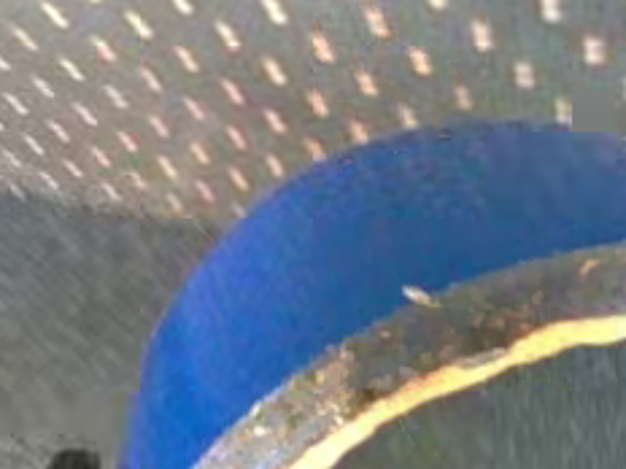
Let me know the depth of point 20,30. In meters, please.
~0.250 meters
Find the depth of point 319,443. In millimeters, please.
~66 millimeters
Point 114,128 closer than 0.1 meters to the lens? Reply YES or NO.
NO
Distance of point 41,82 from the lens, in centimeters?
~27.2 centimeters
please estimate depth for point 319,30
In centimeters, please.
~23.3 centimeters
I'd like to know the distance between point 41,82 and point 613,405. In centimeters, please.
~21.0 centimeters
